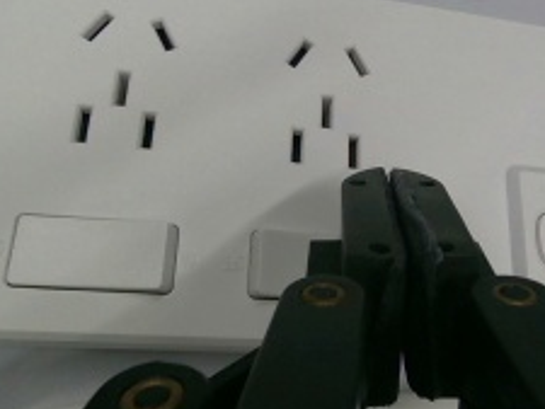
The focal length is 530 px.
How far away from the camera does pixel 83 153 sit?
11.1 centimetres

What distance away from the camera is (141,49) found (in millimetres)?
119

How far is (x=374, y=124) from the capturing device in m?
0.117

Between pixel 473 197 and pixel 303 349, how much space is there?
0.070 m

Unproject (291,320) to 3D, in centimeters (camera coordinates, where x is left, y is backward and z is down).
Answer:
(-0.3, -6.6, 1.5)

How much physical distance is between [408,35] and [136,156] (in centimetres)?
6.9

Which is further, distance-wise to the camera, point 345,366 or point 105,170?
point 105,170

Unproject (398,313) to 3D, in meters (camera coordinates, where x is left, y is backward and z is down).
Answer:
(-0.019, -0.075, 0.016)

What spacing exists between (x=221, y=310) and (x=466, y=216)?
56 millimetres

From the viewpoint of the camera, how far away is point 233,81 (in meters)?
0.118

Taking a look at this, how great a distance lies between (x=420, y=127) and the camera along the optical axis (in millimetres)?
118

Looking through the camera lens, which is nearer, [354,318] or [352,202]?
[354,318]

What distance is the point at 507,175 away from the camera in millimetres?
116

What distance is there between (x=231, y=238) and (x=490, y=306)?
0.056m

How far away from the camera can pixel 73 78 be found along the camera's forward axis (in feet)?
0.381

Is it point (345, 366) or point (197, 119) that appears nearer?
point (345, 366)

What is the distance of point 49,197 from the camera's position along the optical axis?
0.109 metres

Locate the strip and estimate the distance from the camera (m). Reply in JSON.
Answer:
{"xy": [202, 66], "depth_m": 0.119}
